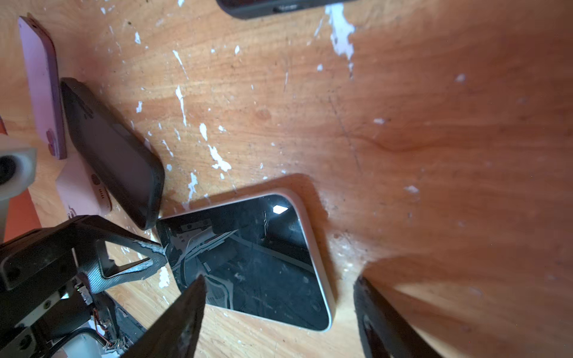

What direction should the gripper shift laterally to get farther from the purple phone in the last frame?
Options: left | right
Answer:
right
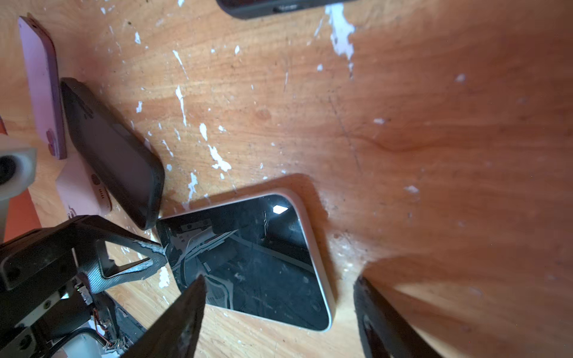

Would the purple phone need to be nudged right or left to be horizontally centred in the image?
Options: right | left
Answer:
right
